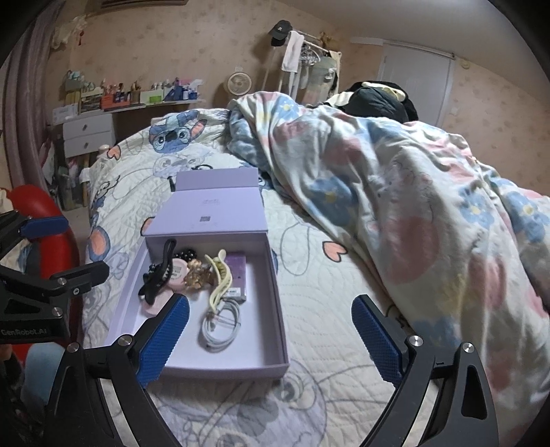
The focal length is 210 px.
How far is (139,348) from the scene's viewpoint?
6.2 cm

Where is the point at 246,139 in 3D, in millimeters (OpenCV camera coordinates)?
(-89, -340, 698)

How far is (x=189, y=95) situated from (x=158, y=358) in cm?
170.6

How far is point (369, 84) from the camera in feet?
2.228

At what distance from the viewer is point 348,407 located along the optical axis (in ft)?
0.653

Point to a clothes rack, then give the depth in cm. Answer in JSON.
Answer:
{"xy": [309, 62], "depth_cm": 134.0}

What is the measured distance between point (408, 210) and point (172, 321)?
0.378 metres

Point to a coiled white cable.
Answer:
(220, 327)

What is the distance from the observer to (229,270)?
309 millimetres

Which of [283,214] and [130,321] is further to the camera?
[283,214]

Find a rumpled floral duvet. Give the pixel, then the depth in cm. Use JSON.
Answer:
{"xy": [413, 193], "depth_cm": 31.2}

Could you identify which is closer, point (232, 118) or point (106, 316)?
point (106, 316)

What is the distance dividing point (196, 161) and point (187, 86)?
1.160 meters

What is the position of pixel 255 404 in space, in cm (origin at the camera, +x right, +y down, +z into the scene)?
(-1.9, 21.0, 20.0)

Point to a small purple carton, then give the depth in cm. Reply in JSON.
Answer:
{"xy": [237, 275], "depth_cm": 32.6}

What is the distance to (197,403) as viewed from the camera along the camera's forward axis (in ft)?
0.616

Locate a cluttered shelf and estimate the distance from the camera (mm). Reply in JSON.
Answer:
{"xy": [138, 96], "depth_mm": 1154}

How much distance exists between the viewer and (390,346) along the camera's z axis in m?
0.066

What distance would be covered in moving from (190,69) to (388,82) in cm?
160.2

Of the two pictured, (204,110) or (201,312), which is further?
(204,110)

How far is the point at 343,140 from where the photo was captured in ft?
1.514

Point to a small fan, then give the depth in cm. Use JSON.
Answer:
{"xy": [239, 83], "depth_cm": 146.7}

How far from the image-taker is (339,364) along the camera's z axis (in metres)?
0.249
